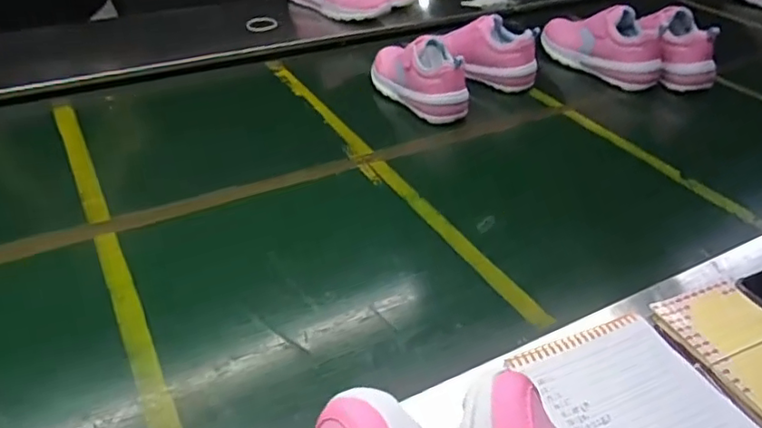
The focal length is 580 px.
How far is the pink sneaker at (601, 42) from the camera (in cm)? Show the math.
Edge pixels: (544, 26), (660, 75)
Real size across the view ≈ 22.7 cm
Size in pixels = √((660 - 544)² + (75 - 26)²) = 126 px
Distance from the camera = focal length × real size / size in pixels = 580 × 22.7 / 126 = 104.5 cm
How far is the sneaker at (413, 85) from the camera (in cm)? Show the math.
Edge pixels: (371, 79), (465, 79)
Real size across the view ≈ 15.2 cm
Size in pixels = 465 - 371 = 94 px
Distance from the camera = focal length × real size / size in pixels = 580 × 15.2 / 94 = 93.8 cm
